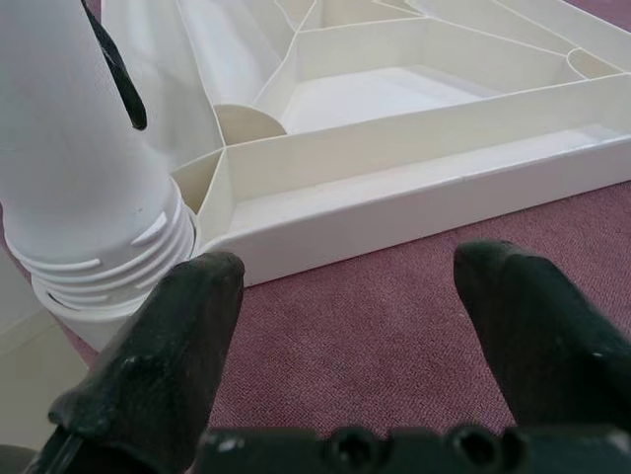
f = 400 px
Figure out whether the spot at column 300, row 418 or the spot at column 524, row 371 is nearer the camera. -> Of the spot at column 524, row 371 and the spot at column 300, row 418, the one in front from the camera's view is the spot at column 524, row 371.
Figure out whether the spot at column 555, row 358 or the spot at column 585, row 276 is nearer the camera. -> Of the spot at column 585, row 276 and the spot at column 555, row 358, the one in front from the camera's view is the spot at column 555, row 358.
Figure out whether the spot at column 10, row 325 or the spot at column 309, row 251 is nearer the camera. -> Of the spot at column 309, row 251 and the spot at column 10, row 325, the one in front from the camera's view is the spot at column 309, row 251.
